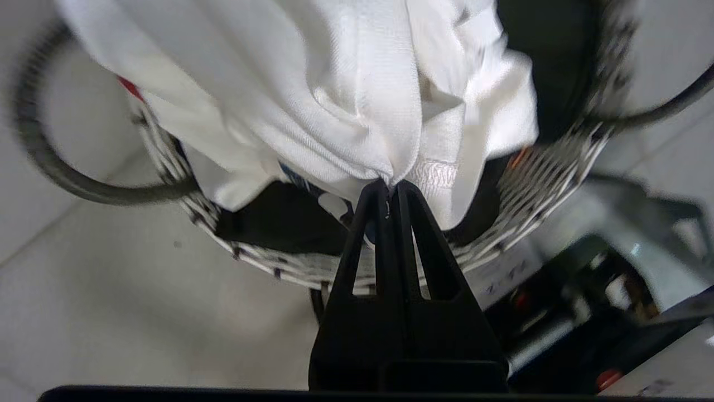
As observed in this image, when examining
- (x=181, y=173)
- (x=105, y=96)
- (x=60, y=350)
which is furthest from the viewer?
(x=60, y=350)

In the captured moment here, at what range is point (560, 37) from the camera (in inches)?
11.27

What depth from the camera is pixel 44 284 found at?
0.590m

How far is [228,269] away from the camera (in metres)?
0.652

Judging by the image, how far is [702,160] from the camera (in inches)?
29.08

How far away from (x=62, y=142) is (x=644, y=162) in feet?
3.367

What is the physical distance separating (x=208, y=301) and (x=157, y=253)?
12.7cm

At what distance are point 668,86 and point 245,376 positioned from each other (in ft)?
3.367

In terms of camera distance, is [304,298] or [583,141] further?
[304,298]

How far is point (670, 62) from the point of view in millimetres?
688

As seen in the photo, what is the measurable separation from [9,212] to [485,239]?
682mm

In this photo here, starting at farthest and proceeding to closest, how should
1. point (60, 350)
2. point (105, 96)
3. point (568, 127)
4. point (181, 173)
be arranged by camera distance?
point (60, 350) → point (105, 96) → point (568, 127) → point (181, 173)

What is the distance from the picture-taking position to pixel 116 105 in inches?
20.79

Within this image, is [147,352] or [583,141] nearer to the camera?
[583,141]

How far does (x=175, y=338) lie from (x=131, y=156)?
0.345 m

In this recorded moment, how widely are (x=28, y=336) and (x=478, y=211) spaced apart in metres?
0.760

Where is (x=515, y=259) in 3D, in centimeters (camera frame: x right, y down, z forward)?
(20.5, 7.3, 46.6)

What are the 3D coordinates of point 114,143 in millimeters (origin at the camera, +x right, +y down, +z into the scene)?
(-367, -91, 542)

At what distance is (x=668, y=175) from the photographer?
0.736 m

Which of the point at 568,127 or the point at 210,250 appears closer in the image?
the point at 568,127

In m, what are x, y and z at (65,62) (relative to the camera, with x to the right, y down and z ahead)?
(-0.402, -0.194, 0.494)

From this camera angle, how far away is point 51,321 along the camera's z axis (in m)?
0.611

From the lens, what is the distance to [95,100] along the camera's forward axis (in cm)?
51.9
